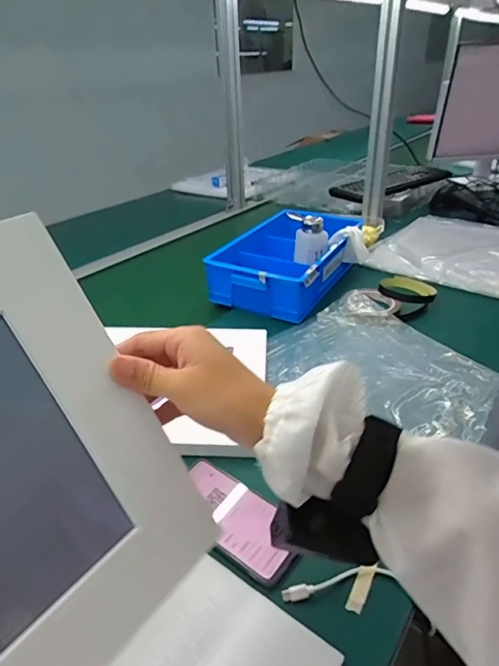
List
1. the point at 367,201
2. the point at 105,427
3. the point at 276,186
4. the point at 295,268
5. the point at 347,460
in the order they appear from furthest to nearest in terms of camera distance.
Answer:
the point at 276,186 > the point at 367,201 > the point at 295,268 > the point at 105,427 > the point at 347,460

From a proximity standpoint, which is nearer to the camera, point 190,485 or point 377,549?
point 377,549

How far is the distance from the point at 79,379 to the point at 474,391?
0.520m

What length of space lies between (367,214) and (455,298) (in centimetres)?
35.0

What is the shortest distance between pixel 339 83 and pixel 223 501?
145.0cm

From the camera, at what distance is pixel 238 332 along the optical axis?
70.3 centimetres

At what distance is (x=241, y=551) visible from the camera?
413 mm

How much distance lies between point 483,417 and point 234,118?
3.426 feet

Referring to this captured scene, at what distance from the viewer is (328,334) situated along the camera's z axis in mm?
735

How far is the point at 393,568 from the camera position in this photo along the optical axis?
0.277 meters

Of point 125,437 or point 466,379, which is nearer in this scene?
point 125,437

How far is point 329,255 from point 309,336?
194 mm

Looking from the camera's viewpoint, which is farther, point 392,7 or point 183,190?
point 183,190

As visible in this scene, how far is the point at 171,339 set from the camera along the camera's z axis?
0.297 m

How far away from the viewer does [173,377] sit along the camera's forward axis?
28.2 centimetres

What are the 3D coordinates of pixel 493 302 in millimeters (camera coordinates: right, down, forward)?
(447, -55, 816)

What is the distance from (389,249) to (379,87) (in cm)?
35.6

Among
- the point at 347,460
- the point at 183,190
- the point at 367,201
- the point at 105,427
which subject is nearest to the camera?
the point at 347,460

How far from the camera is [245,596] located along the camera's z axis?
379 millimetres

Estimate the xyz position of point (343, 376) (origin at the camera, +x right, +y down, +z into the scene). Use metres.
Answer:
(0.061, 0.028, 0.287)

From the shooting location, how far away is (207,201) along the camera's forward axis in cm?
158.1

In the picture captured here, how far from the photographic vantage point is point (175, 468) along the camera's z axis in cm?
30.9

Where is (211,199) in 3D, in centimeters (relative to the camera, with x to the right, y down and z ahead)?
(-13.5, -47.0, 157.1)
